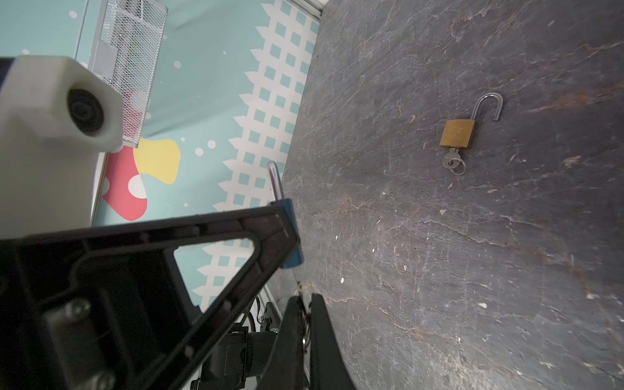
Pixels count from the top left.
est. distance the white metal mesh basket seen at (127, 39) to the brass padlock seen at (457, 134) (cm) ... 52.9
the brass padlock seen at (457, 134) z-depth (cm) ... 20.5
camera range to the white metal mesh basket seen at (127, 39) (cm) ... 38.4
